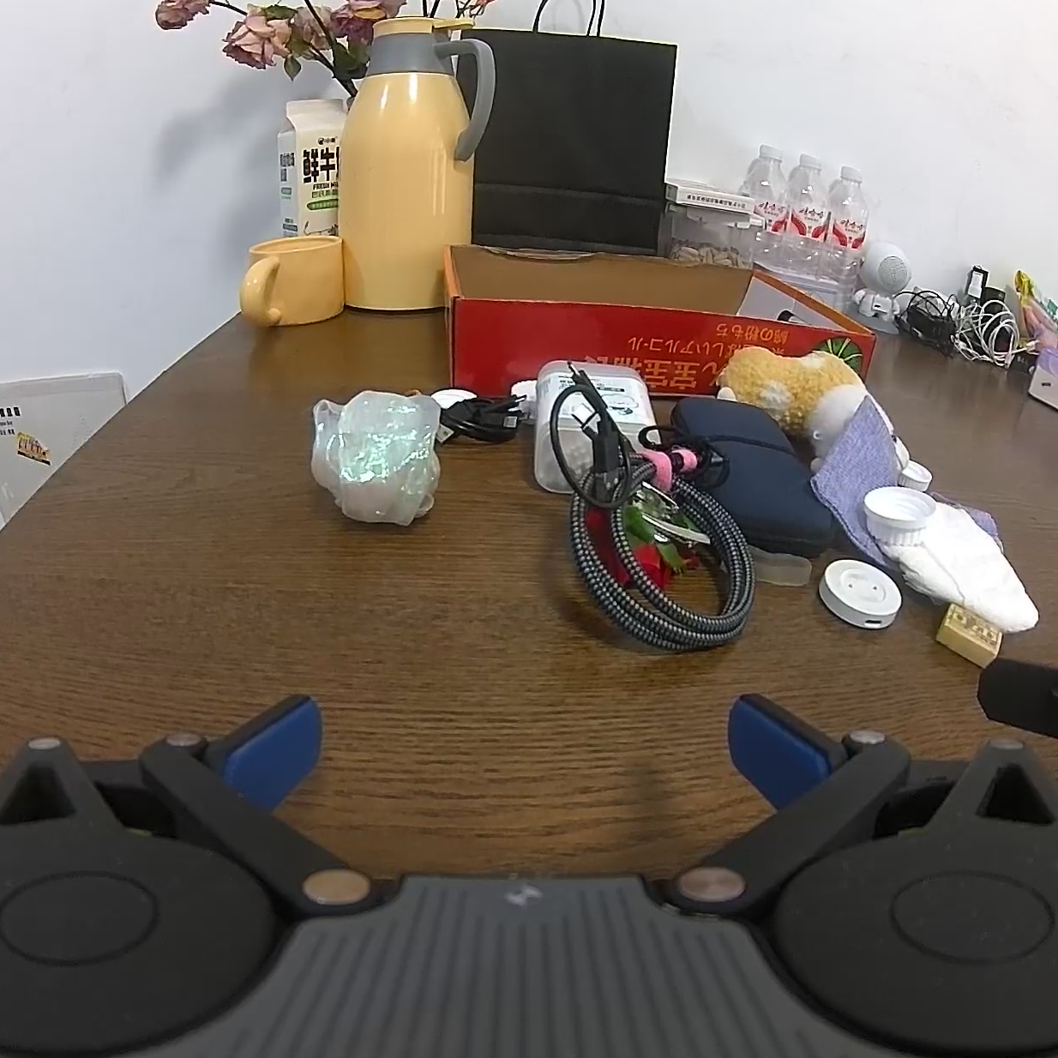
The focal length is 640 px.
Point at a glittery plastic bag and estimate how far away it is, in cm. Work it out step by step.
Position in the image: (376, 441)
Edges: (312, 456), (436, 458)
Span in pixels = √((436 − 312)² + (458 − 456)²) = 124 px
Physical span ≈ 5.6 cm
Depth = focal length × physical span / span in pixels = 640 × 5.6 / 124 = 28.9 cm
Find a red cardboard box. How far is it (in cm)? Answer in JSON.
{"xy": [671, 321], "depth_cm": 41.0}
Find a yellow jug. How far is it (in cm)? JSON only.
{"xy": [410, 139], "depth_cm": 51.5}
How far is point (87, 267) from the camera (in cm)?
78.4
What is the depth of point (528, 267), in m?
0.590
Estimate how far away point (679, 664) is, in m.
0.240
